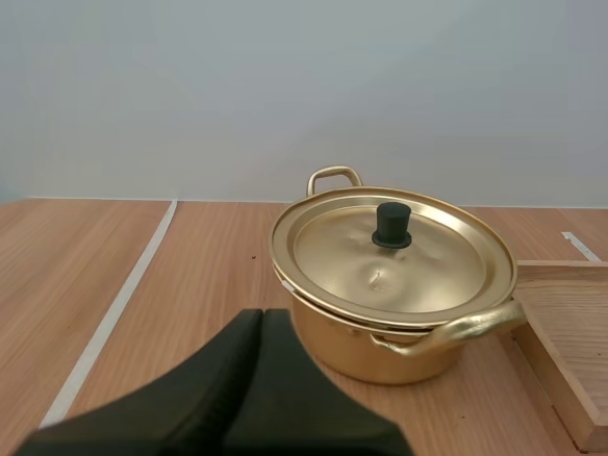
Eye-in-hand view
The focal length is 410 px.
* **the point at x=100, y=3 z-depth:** 387 millimetres
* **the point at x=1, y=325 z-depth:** 312 millimetres
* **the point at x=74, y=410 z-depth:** 251 millimetres
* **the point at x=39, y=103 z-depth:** 437 millimetres
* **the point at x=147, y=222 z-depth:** 450 millimetres
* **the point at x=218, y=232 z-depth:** 436 millimetres
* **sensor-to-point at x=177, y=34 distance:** 401 millimetres
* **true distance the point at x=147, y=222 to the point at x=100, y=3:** 220 millimetres
